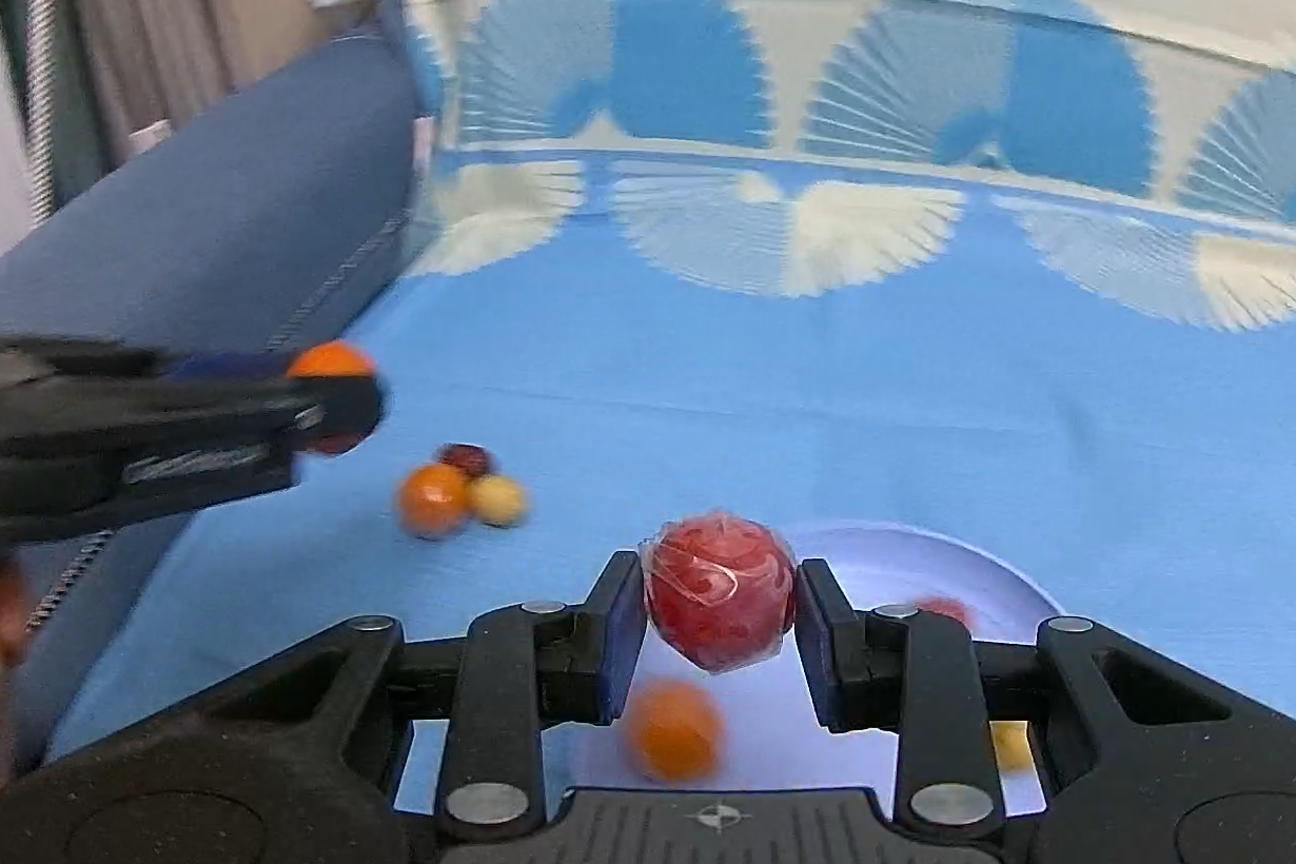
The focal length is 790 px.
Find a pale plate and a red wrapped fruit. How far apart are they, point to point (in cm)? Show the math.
Pale plate: pixel (1002, 580), depth ≈ 30.9 cm
Red wrapped fruit: pixel (719, 604), depth ≈ 13.3 cm
Gap across the image ≈ 12.6 cm
Depth gap = 30.9 - 13.3 = 17.6 cm
Straight-line distance = √(gap across the image² + depth gap²) = √(12.6² + 17.6²) = 21.6 cm
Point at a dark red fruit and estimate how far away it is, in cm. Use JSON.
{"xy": [466, 460], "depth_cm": 40.2}
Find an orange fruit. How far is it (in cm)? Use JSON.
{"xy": [672, 726], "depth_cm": 26.2}
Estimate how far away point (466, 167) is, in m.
0.64
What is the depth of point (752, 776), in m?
0.28
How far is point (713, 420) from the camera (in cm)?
43.8
